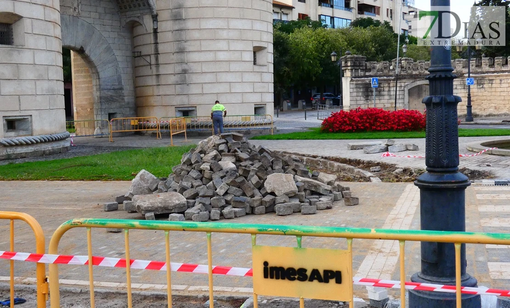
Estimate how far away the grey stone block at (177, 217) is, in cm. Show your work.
Edges: (168, 218), (185, 219)
Actual size ≈ 24.7 cm
Apparent size = sqrt((185 - 168)^2 + (219 - 218)^2) = 17 px
Focal length ≈ 570 px
Distance = focal length * actual size / apparent size = 570 * 24.7 / 17 = 828.2 cm
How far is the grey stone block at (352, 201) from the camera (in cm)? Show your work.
Edges: (344, 201), (359, 200)
Actual size ≈ 24.5 cm
Apparent size = sqrt((359 - 344)^2 + (201 - 200)^2) = 15 px
Distance = focal length * actual size / apparent size = 570 * 24.5 / 15 = 931.0 cm
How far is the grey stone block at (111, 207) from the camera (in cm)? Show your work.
Edges: (103, 207), (118, 205)
Actual size ≈ 25.2 cm
Apparent size = sqrt((118 - 103)^2 + (207 - 205)^2) = 15 px
Distance = focal length * actual size / apparent size = 570 * 25.2 / 15 = 957.6 cm
